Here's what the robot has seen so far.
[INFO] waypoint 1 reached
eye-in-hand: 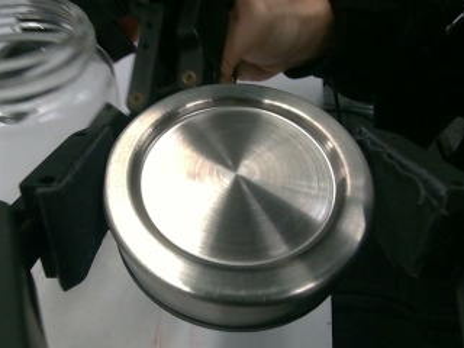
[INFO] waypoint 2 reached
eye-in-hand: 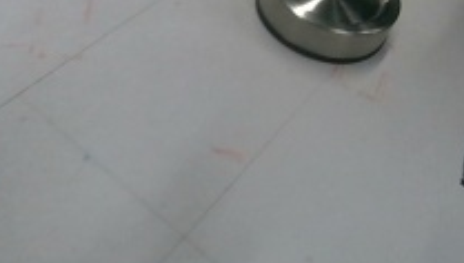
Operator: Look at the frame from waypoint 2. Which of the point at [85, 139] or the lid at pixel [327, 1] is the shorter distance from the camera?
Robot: The point at [85, 139]
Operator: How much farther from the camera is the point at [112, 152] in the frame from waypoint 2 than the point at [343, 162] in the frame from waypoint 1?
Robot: 10.2 centimeters
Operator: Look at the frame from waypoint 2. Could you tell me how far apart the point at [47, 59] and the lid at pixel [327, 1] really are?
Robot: 14.1 centimeters
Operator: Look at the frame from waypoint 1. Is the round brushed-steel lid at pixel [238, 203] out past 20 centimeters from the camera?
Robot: No
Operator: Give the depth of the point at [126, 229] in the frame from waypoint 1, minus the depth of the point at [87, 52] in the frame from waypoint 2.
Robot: -14.2 centimeters
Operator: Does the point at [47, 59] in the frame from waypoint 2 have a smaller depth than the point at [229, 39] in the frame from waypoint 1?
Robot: No
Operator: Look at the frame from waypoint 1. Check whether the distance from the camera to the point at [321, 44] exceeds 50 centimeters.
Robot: No
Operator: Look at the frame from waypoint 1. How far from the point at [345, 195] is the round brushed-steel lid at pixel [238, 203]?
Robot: 2.8 centimeters
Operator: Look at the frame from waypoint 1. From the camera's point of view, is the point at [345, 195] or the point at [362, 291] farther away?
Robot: The point at [362, 291]
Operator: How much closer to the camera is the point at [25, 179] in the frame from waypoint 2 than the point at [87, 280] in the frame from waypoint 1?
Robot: 3.5 centimeters
